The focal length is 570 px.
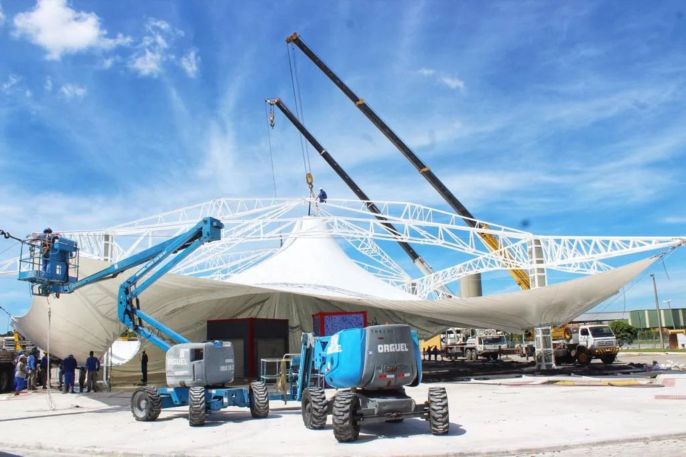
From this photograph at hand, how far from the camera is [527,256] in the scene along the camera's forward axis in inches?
1000

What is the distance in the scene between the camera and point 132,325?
680 inches

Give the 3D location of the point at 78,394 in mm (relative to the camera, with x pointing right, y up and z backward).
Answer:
(-10810, -6778, -23094)

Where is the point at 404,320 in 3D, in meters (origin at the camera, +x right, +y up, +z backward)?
(3.84, -5.73, -35.09)

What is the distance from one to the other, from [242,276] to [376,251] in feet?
33.6

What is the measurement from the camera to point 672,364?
29359mm

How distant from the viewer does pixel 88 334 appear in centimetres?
2377

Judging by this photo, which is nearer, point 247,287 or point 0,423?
point 0,423

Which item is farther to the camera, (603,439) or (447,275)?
(447,275)

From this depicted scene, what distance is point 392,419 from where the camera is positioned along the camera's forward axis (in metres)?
10.5

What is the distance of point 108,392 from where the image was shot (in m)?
24.1

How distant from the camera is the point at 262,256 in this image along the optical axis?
32.3 metres

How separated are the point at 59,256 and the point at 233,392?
7.47 meters

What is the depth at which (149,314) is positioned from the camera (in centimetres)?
2495

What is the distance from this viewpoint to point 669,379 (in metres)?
20.4

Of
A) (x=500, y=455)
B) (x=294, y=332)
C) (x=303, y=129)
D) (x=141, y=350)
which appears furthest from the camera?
(x=303, y=129)

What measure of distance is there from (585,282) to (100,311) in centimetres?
1878

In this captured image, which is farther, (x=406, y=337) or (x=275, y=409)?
(x=275, y=409)

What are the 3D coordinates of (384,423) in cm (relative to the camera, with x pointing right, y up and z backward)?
(94, -439, -1273)

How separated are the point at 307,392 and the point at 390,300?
1443cm

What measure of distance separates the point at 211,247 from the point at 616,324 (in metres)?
60.4

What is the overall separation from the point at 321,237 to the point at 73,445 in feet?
73.3

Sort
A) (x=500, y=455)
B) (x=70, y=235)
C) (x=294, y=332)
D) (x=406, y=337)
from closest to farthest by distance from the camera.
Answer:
(x=500, y=455) → (x=406, y=337) → (x=70, y=235) → (x=294, y=332)
